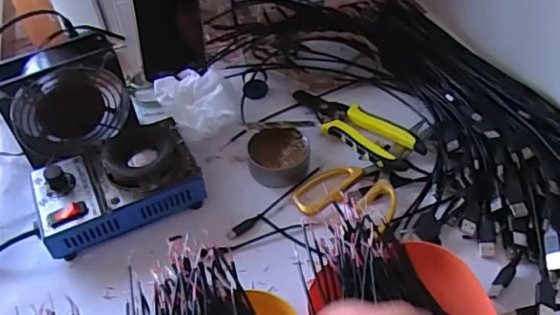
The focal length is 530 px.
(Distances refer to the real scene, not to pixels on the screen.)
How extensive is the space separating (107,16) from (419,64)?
1.407 feet

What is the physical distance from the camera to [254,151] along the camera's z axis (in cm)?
53.5

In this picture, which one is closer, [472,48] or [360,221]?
[360,221]

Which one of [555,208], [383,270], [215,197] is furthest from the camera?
[215,197]

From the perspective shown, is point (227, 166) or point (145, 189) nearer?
point (145, 189)

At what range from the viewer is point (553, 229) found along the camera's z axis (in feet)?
1.44

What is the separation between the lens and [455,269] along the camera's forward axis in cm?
42.2

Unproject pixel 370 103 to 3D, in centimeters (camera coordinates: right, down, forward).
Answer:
(10.3, -6.1, 60.1)

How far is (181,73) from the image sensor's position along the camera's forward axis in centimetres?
60.2

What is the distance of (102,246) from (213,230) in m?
0.10

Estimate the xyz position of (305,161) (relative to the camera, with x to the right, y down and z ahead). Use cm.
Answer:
(2.6, 0.4, 54.1)

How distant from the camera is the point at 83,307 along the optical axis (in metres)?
0.45

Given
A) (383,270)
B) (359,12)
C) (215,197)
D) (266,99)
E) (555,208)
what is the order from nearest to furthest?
(383,270) → (555,208) → (215,197) → (266,99) → (359,12)

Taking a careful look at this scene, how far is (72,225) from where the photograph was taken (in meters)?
0.47

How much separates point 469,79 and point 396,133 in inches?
4.56

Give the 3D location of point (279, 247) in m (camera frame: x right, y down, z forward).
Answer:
(0.000, 0.082, 0.481)

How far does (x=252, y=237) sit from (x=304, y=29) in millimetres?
264

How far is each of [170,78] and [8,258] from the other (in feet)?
0.81

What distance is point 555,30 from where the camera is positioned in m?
0.54

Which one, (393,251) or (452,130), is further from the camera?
(452,130)

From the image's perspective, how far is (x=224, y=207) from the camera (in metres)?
0.51

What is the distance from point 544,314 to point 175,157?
0.34 meters

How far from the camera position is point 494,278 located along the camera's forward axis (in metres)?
0.45
